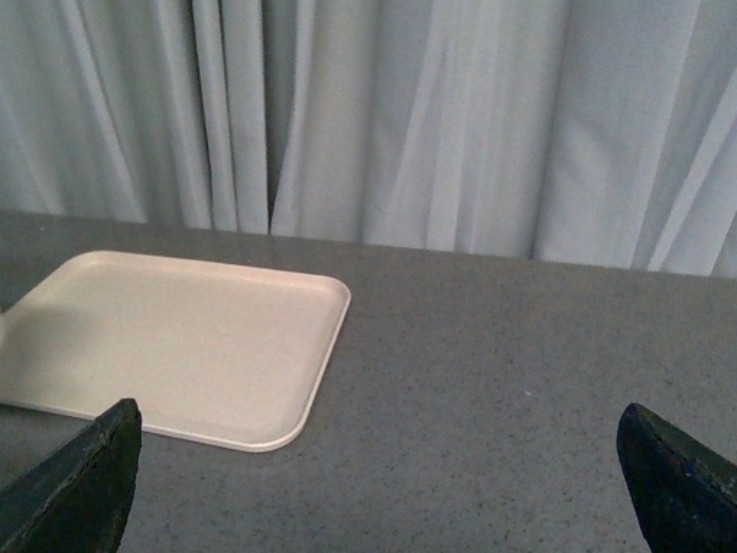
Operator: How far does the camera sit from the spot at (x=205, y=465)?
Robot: 390 mm
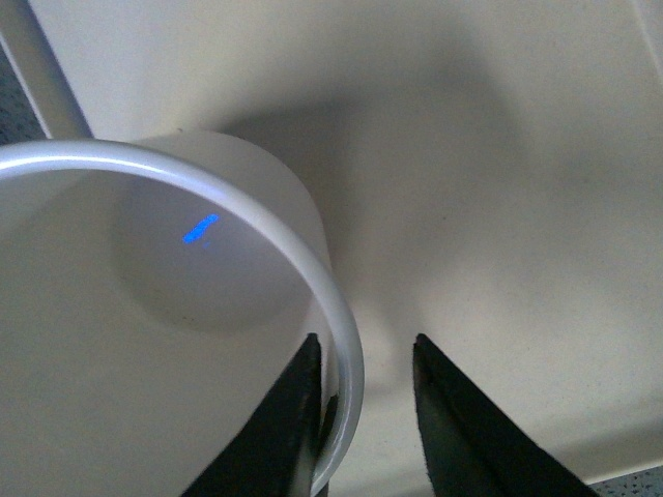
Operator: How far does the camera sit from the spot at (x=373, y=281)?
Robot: 159 mm
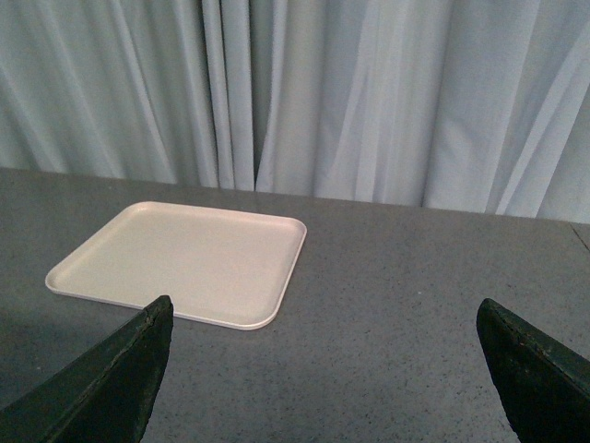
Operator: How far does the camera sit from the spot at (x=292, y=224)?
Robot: 588 mm
